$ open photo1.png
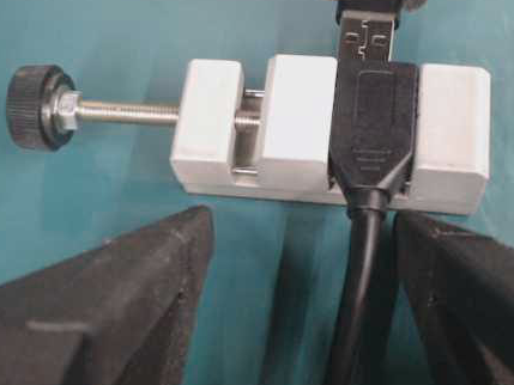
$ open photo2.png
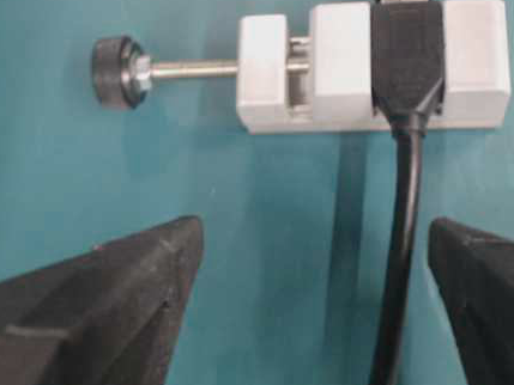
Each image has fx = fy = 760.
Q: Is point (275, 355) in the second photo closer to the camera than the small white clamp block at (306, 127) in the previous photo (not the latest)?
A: No.
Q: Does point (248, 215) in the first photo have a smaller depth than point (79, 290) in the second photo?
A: No.
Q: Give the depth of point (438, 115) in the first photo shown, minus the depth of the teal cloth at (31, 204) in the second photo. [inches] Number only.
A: -2.3
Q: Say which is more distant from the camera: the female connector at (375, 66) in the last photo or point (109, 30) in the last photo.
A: point (109, 30) in the last photo
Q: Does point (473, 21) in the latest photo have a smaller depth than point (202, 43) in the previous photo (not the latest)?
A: Yes.
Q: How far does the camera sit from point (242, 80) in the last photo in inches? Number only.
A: 7.3
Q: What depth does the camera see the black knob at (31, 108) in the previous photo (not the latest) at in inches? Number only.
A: 6.6
